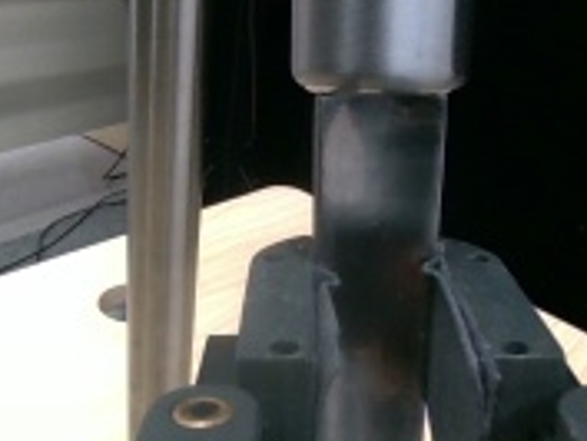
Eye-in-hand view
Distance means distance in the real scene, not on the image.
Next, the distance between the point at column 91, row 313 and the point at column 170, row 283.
0.324 m
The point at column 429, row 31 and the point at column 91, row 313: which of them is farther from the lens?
The point at column 91, row 313
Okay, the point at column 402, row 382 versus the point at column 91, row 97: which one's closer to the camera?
The point at column 402, row 382
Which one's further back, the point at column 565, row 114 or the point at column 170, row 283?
The point at column 565, row 114
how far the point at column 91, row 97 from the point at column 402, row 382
1.725 m
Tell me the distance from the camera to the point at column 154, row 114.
0.172 m
